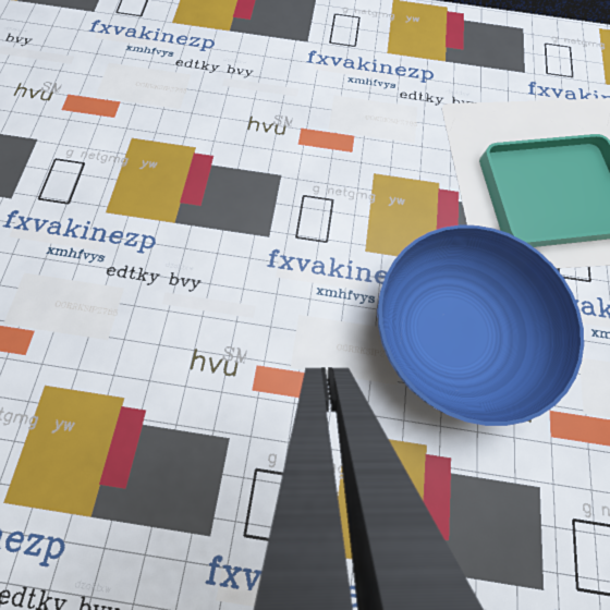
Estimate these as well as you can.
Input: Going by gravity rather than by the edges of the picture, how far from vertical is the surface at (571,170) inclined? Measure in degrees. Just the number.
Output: 90
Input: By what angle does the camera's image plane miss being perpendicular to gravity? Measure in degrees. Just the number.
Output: 16
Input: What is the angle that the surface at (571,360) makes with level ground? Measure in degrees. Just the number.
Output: 80
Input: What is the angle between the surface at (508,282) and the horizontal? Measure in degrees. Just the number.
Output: 49
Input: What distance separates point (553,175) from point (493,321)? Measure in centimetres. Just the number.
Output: 19.2
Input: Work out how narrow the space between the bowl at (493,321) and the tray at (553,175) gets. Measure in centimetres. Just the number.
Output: 4.4
